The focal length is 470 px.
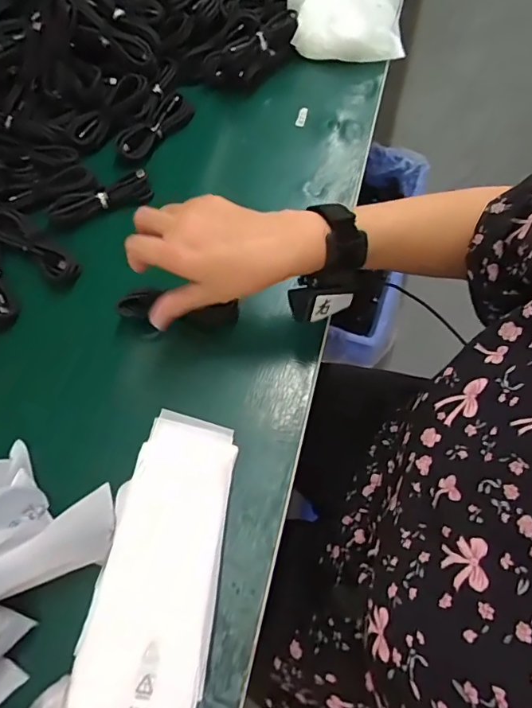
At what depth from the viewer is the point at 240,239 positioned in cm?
34.4

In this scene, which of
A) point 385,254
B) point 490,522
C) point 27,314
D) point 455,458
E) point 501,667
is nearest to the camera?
point 501,667

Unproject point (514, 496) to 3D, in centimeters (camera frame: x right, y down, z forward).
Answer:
(11.8, 6.7, 22.9)

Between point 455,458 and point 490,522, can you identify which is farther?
point 455,458

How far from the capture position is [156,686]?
0.348m

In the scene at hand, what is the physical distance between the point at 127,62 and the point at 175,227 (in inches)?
11.92

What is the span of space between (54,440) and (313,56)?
0.546 metres

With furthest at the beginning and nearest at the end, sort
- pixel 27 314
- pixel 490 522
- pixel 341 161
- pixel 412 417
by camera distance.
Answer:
pixel 341 161 → pixel 27 314 → pixel 412 417 → pixel 490 522

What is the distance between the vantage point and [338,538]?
0.418m

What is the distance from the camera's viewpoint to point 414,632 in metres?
0.240

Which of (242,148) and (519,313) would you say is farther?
(242,148)

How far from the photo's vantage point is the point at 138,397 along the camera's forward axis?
0.531m

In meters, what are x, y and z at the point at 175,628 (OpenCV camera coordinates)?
(-0.067, 0.202, 0.368)

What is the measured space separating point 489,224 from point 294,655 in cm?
38.4

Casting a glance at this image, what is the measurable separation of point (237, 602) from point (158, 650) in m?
0.064

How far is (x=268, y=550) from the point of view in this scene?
393mm

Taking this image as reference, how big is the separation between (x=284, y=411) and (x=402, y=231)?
189 millimetres

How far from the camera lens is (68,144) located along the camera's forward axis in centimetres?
51.9

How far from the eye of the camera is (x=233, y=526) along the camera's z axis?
1.332 ft

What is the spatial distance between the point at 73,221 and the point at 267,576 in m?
0.391

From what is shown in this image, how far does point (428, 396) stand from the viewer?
12.26 inches

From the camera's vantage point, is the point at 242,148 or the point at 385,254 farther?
the point at 242,148

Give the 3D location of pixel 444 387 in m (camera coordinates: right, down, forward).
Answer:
(0.114, 0.020, 0.302)
